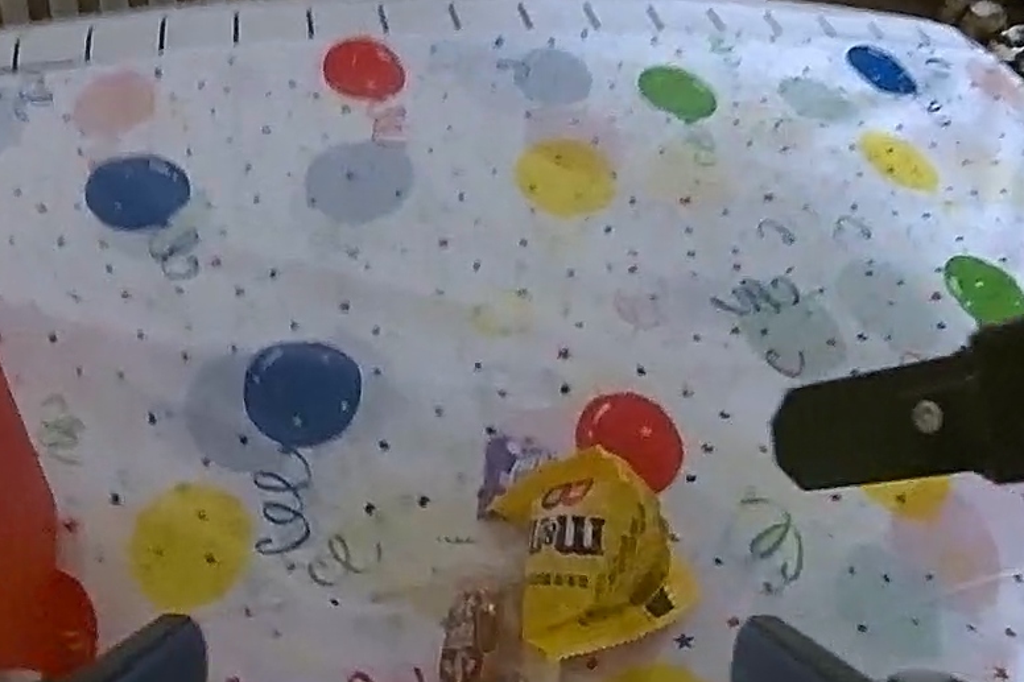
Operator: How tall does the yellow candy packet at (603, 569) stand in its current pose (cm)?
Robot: 4.0 centimetres.
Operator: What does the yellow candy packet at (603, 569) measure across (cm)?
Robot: 3.9 centimetres.
